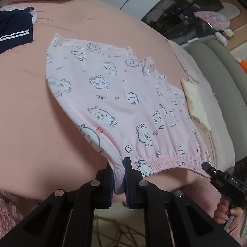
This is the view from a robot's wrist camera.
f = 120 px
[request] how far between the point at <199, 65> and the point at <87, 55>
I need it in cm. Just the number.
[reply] 124
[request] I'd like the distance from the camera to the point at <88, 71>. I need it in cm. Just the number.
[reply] 25
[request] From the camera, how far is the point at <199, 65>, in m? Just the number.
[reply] 0.96
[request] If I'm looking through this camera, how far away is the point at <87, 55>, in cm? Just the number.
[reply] 27
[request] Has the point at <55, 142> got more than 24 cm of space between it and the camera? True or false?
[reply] false
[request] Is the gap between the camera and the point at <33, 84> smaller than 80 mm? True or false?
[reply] false
